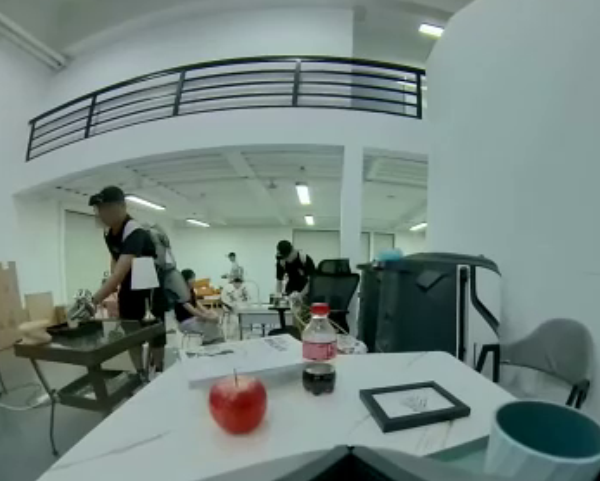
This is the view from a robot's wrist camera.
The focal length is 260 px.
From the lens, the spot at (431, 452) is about 20 cm away.
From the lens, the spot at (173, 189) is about 489 cm away.
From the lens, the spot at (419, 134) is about 287 cm away.
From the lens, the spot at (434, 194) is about 258 cm away.
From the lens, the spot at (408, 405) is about 32 cm away.
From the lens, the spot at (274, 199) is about 534 cm away.
